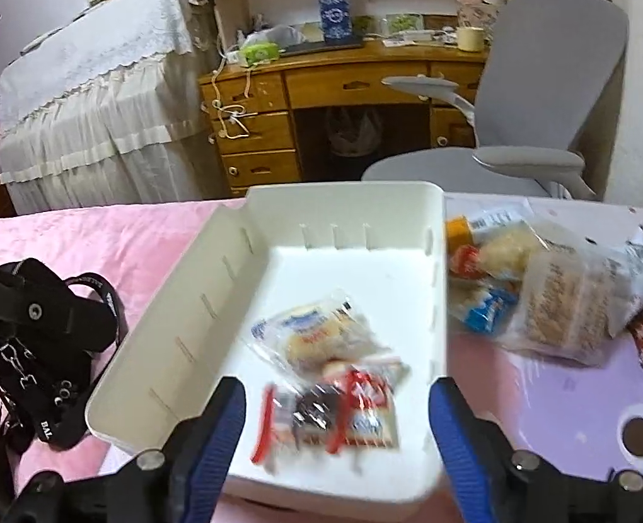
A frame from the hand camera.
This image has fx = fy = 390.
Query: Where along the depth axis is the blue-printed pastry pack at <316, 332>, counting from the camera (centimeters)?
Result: Approx. 32.1 cm
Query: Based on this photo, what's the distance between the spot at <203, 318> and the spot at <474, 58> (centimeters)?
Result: Approx. 113.2 cm
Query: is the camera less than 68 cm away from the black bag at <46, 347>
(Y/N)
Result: Y
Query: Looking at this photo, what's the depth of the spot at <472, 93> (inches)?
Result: Approx. 43.1 in
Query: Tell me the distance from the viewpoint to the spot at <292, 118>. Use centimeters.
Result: Approx. 135.3 cm
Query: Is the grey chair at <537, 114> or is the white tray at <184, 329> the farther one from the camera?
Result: The grey chair
